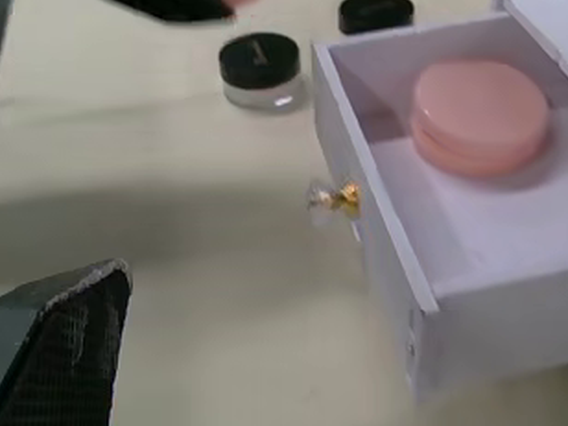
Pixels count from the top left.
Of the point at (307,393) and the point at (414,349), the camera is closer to the point at (414,349).
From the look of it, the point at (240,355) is 31.8 cm from the camera.
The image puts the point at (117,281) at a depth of 10.0 cm.
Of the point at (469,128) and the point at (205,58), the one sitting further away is the point at (205,58).
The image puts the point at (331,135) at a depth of 28.2 cm.
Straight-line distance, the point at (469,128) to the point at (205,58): 27.2 cm.
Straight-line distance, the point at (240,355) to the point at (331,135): 10.6 cm.
